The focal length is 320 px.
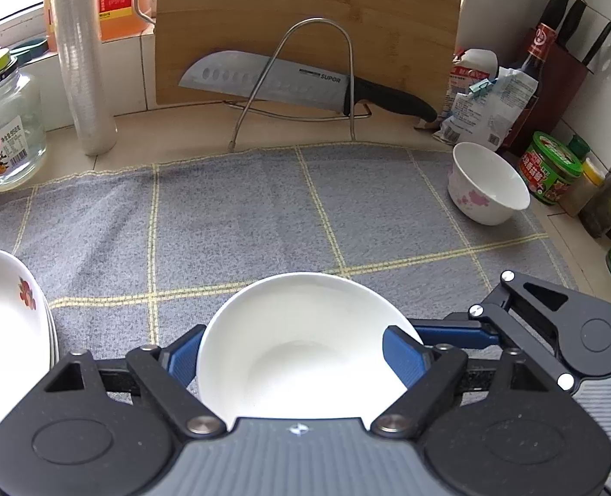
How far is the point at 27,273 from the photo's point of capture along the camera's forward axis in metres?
0.156

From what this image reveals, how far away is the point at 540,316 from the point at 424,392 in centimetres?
9.7

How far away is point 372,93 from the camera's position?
12.70 inches

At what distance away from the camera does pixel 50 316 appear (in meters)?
0.159

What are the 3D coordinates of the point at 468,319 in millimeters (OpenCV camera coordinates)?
(82, 36, 145)

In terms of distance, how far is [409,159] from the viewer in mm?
380

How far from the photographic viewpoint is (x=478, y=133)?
40.4 centimetres

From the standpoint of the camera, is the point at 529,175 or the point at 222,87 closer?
the point at 222,87

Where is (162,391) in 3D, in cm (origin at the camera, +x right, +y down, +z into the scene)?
(-3.6, 3.6, 6.9)

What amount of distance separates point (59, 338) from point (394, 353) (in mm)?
222

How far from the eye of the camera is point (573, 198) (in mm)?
400

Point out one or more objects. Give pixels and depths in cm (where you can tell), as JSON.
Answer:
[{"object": "desk", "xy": [172, 132], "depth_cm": 33.8}, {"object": "small white bowl", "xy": [490, 188]}, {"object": "plain white bowl", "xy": [302, 335], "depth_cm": 16.7}, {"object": "grey cloth", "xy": [224, 222], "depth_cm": 27.0}]

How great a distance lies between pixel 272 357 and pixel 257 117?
0.310 meters

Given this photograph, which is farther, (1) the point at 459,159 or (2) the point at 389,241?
(1) the point at 459,159

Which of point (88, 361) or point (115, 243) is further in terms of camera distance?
point (115, 243)

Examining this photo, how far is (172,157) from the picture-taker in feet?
1.025

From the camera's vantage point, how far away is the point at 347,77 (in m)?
0.307

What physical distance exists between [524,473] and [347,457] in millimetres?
35
